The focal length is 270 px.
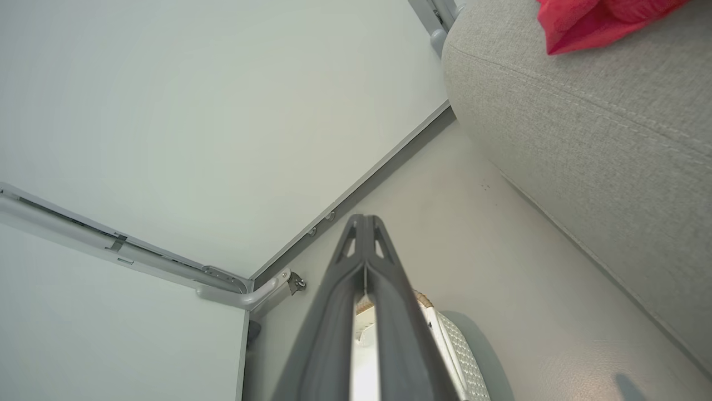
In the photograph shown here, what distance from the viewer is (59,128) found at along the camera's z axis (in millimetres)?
567

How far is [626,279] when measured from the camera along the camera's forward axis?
251mm

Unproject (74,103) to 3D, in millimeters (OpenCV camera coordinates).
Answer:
(-591, -201, 546)

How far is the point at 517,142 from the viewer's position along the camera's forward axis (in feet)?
0.924

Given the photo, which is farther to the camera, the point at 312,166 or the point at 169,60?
the point at 312,166

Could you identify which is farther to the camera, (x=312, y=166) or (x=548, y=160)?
(x=312, y=166)

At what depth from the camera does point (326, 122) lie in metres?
0.692

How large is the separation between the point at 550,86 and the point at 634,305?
33.9 cm

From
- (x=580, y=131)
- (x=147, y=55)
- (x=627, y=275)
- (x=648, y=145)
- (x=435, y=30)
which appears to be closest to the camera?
(x=648, y=145)

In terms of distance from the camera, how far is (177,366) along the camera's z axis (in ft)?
2.089

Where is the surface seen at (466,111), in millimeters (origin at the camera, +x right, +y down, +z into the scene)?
(151, -119, 372)

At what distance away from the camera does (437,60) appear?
0.653m

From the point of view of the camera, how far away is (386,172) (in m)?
0.870

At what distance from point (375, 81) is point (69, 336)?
0.852 metres

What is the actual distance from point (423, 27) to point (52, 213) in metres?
1.006

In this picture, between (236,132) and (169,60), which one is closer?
(169,60)

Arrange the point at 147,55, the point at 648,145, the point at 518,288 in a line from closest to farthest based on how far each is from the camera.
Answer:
the point at 648,145 < the point at 518,288 < the point at 147,55

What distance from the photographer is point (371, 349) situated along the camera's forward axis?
0.504m

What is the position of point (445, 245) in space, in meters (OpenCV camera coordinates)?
(0.195, 0.102, 0.592)

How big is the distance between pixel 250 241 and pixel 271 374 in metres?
0.392

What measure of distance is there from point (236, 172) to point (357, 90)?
1.251 ft

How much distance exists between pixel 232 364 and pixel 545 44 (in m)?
0.917

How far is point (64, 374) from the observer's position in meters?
0.478
